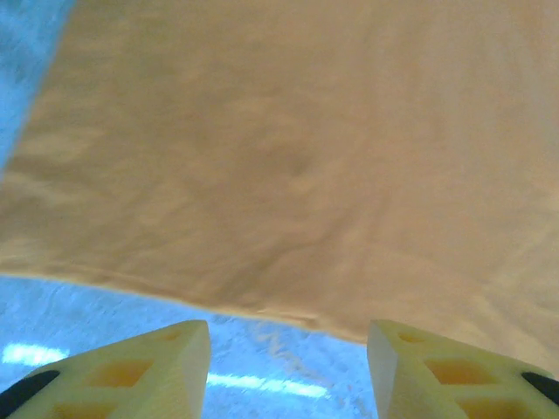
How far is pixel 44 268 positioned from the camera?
0.138 m

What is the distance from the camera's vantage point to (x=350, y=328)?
0.194 metres

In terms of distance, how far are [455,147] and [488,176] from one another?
35mm

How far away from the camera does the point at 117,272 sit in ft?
0.486

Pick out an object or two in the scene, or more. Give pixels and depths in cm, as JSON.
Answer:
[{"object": "hem", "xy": [288, 315], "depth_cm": 17.9}]

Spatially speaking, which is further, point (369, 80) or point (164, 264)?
point (369, 80)

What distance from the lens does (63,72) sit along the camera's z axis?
13.5 cm

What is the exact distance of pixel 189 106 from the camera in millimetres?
153

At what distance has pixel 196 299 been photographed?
16.2 cm

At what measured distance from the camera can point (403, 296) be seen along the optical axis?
206 millimetres

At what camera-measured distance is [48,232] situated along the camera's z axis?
0.451 feet

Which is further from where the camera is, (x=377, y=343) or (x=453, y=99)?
(x=453, y=99)

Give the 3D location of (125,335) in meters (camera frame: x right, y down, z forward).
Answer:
(-0.071, 0.056, 0.151)

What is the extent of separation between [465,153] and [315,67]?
4.43 inches

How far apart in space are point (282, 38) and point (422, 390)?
15.8cm

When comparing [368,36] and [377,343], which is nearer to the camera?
[377,343]

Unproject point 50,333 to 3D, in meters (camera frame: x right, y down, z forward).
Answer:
(-0.097, 0.051, 0.141)
